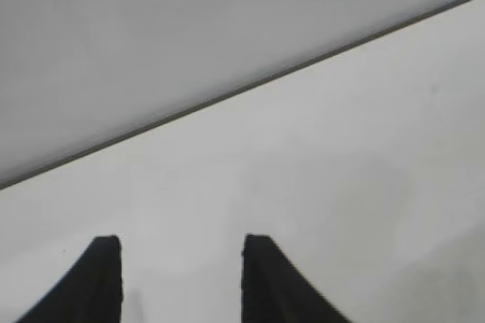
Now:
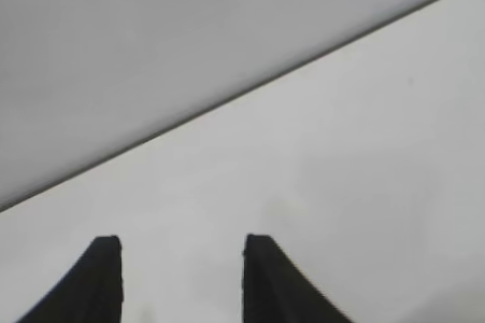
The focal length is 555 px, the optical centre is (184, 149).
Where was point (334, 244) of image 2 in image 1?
[342, 268]
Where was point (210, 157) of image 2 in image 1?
[205, 158]
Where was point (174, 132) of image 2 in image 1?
[165, 126]
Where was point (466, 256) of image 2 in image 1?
out of view
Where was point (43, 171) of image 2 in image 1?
[10, 161]
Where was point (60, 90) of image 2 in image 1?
[37, 68]
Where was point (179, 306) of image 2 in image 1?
out of view
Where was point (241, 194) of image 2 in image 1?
[238, 203]
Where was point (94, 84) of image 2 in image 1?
[77, 63]
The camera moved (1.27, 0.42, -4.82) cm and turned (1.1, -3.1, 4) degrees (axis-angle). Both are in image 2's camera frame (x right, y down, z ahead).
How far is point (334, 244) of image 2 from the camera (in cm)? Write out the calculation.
Match in image 1: (342, 268)
Lens distortion: small
Without the rotation = (342, 268) rotated by (-1.1, 3.1, -4) degrees = (384, 269)
Disparity in x = 384 − 334 = 50 px
Pixels from centre = 384 − 184 = 200 px
Depth = (focal length × move right − pixels from centre × move ahead) ÷ disparity = (555 × 1.27 − 200 × (-4.82)) ÷ 50 = (704.85 − (-964)) ÷ 50 = 1668.85 ÷ 50 = 33.4 cm
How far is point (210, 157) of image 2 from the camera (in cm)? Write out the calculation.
Match in image 1: (205, 158)
Lens distortion: small
Without the rotation = (205, 158) rotated by (-1.1, 3.1, -4) degrees = (236, 166)
Disparity in x = 236 − 210 = 26 px
Pixels from centre = 236 − 184 = 52 px
Depth = (focal length × move right − pixels from centre × move ahead) ÷ disparity = (555 × 1.27 − 52 × (-4.82)) ÷ 26 = (704.85 − (-250.64)) ÷ 26 = 955.49 ÷ 26 = 36.7 cm
